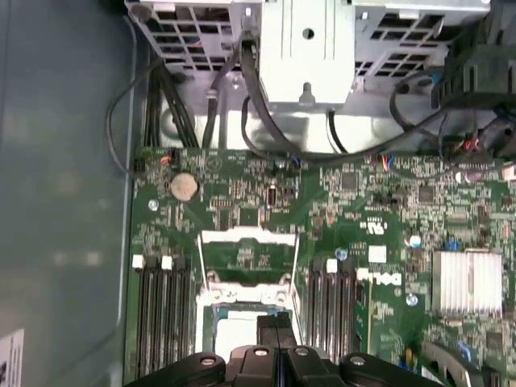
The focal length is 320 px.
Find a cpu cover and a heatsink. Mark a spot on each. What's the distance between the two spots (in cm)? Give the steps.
Cpu cover: pixel (247, 237), depth ≈ 23.8 cm
Heatsink: pixel (464, 282), depth ≈ 22.6 cm
Difference across the image ≈ 15.9 cm
Depth difference = 23.8 - 22.6 = 1.2 cm
Straight-line distance = sqrt(difference across the image^2 + depth difference^2) = sqrt(15.9^2 + 1.2^2) = 15.9 cm
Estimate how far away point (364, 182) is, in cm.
24.0
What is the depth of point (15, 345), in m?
0.13
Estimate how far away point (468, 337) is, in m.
0.23
